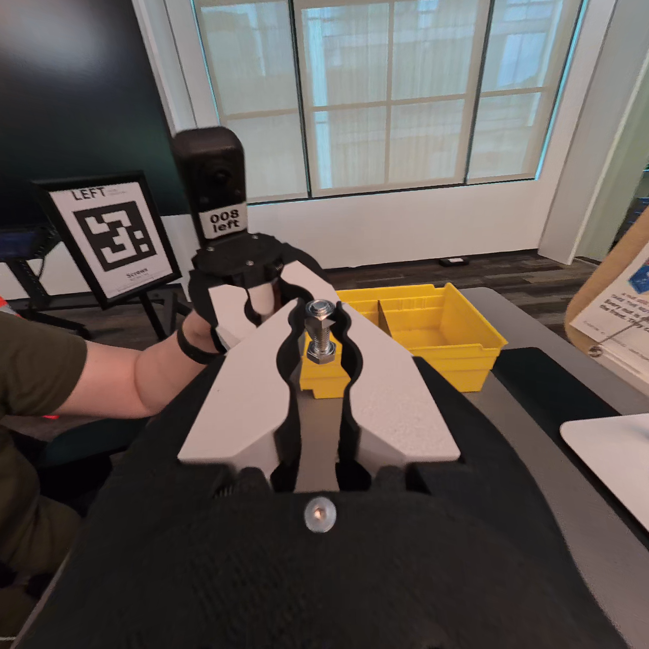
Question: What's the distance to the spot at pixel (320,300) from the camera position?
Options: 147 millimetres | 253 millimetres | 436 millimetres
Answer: 147 millimetres

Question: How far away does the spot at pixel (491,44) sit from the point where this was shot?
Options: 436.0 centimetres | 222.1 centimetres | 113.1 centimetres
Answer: 222.1 centimetres

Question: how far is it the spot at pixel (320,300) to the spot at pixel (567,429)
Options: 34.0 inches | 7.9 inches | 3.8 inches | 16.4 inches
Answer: 16.4 inches

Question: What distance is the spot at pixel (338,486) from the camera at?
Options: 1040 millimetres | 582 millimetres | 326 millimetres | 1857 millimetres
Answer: 326 millimetres

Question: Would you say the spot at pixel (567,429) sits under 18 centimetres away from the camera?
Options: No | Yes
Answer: No

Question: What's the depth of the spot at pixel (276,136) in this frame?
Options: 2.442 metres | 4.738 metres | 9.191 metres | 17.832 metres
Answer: 2.442 metres

